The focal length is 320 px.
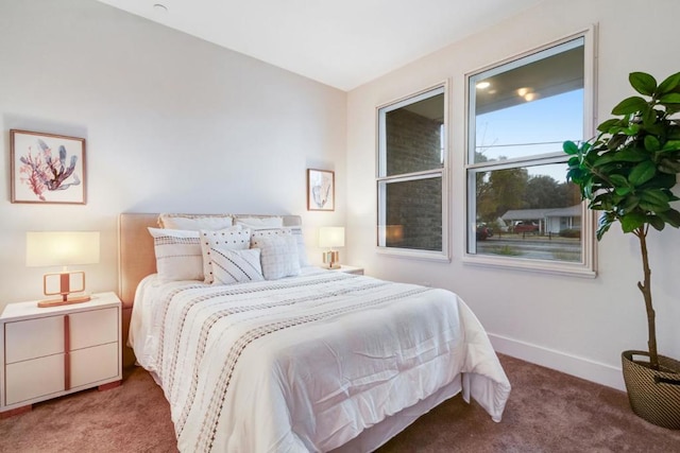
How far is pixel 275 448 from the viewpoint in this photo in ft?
3.51

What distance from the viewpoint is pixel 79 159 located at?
2.50 metres

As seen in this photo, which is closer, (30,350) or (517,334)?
(30,350)

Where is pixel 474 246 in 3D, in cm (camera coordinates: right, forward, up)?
(132, 312, -20)

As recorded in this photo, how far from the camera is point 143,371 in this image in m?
2.50

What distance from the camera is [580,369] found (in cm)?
241

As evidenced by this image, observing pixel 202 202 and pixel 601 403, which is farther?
pixel 202 202

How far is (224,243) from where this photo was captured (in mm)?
2574

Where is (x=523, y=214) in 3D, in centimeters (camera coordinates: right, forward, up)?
(161, 279, 10)

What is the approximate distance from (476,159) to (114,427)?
3.43 m

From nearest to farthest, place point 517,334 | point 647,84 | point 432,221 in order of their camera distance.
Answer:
point 647,84 → point 517,334 → point 432,221

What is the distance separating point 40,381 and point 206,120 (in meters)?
2.40

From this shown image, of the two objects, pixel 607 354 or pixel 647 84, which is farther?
pixel 607 354

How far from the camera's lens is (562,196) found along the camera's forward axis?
2553 mm

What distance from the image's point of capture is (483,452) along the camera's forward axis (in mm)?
1612

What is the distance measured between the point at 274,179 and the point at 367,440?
9.21ft

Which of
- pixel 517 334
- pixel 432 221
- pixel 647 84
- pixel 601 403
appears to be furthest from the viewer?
pixel 432 221

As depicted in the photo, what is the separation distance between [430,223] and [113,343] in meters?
3.02

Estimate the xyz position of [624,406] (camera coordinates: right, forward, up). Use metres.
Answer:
(1.80, 2.02, -1.14)

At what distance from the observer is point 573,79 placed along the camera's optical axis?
2.50 metres

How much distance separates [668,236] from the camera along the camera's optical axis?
6.73ft

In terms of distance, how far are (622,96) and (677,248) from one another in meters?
1.09

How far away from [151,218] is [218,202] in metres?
0.65
